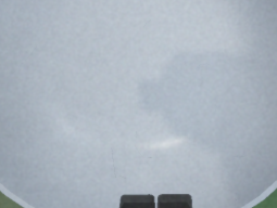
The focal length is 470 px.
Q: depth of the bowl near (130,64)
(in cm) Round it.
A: I'd estimate 20 cm.
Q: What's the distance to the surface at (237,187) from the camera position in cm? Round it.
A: I'd say 21 cm.
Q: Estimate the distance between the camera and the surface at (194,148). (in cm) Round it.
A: Somewhere near 22 cm.
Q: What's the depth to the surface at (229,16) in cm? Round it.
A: The depth is 19 cm.
